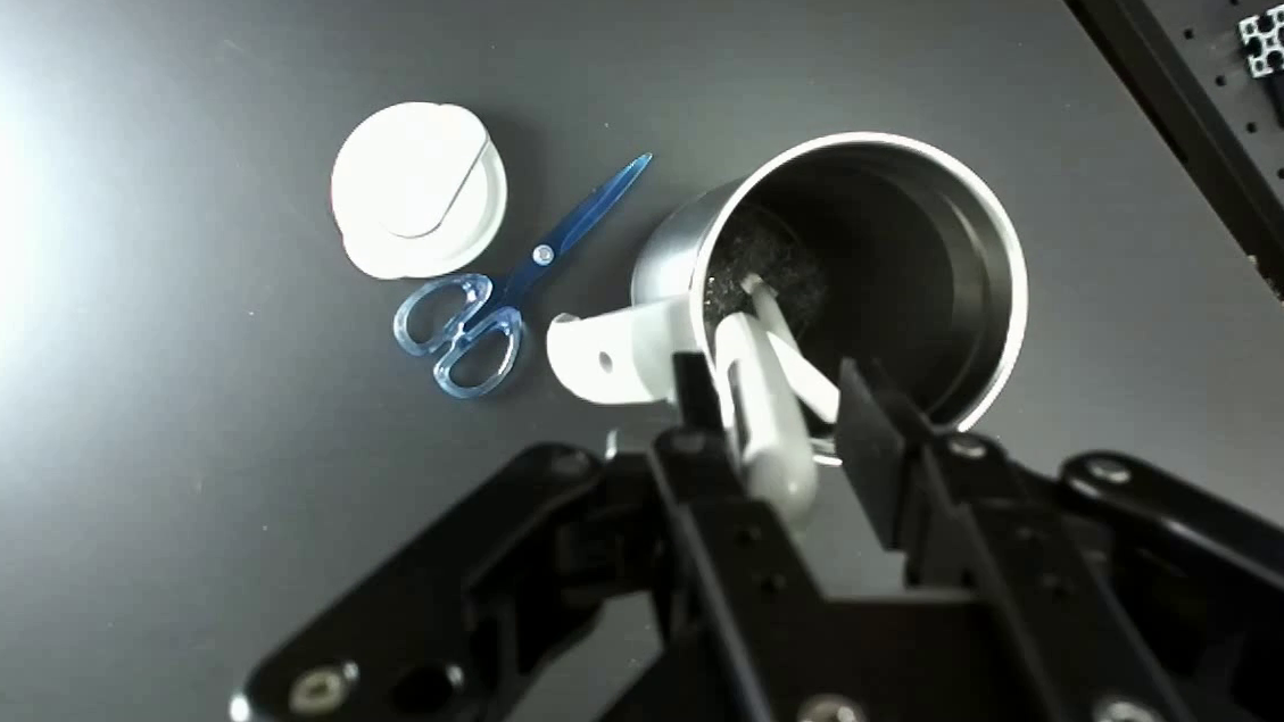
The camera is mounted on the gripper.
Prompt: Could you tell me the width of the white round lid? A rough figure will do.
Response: 9 centimetres

